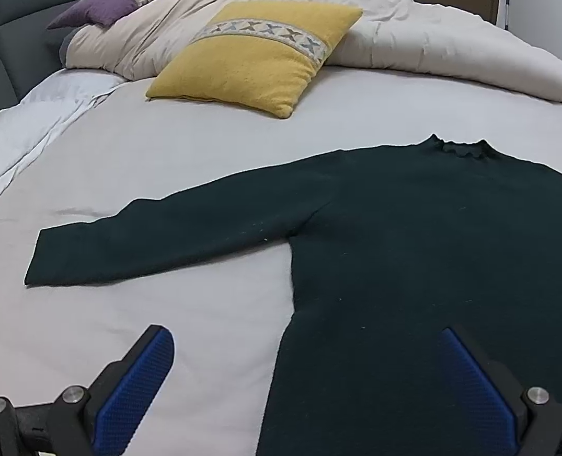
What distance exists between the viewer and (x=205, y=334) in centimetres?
26.3

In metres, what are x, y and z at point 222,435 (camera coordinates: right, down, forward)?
(-0.045, 0.152, 0.196)

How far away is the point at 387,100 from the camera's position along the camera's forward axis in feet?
2.005

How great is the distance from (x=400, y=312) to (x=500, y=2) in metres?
2.988

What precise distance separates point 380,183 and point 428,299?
0.175 m

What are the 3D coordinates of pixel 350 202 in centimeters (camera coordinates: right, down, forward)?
(8.0, -3.0, 36.4)

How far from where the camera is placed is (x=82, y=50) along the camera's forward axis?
0.826m

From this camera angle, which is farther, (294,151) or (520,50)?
(520,50)

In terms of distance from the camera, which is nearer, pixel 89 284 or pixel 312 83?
pixel 89 284

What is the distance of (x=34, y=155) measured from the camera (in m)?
0.625

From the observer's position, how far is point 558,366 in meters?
0.182

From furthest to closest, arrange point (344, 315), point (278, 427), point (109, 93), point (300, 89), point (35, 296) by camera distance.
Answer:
point (109, 93) → point (300, 89) → point (35, 296) → point (344, 315) → point (278, 427)

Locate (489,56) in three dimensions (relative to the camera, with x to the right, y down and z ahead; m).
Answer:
(0.553, -0.470, 0.635)

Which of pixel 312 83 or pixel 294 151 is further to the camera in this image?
pixel 312 83

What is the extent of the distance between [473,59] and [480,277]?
2.318 ft

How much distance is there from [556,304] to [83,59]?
1346mm

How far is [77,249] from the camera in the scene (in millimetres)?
355

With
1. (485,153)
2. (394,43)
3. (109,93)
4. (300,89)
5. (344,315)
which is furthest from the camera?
(109,93)

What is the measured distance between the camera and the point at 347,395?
20.7cm

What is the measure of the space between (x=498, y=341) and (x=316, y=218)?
0.226 m

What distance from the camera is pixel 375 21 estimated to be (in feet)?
2.457

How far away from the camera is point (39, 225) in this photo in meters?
0.406

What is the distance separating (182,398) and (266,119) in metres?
0.489
